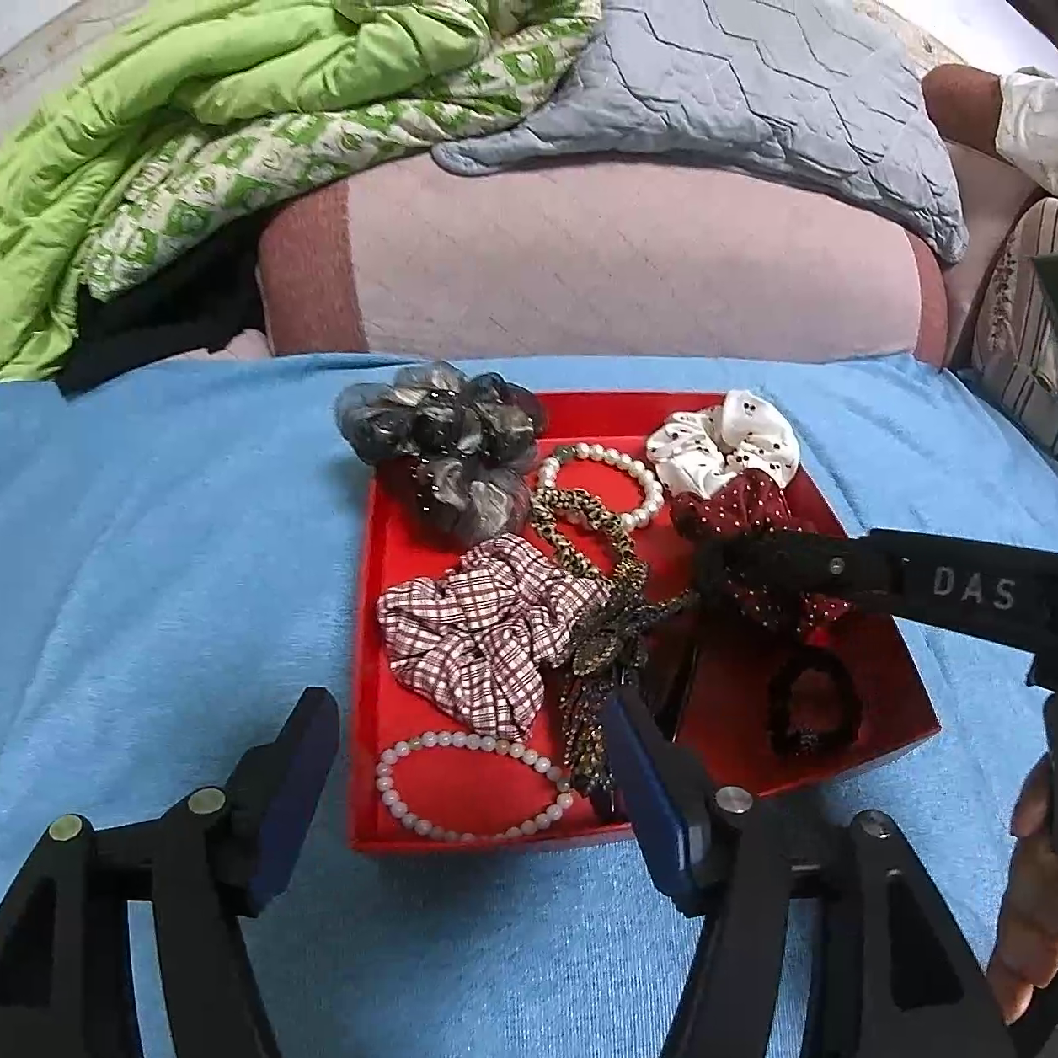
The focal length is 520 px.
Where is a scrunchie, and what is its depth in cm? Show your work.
Location: (468, 637)
Endpoints: (409, 581), (556, 666)
Size in the image = √((556 - 409)² + (666 - 581)²) = 170 px
Physical size ≈ 6.5 cm
Distance = focal length × physical size / size in the image = 520 × 6.5 / 170 = 19.9 cm
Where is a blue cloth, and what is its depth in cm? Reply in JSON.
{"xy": [89, 598], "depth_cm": 23.7}
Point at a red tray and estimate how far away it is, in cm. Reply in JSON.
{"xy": [468, 793], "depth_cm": 17.7}
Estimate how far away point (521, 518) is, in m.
0.247
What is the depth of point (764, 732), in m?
0.183
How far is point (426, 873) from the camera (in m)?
0.159
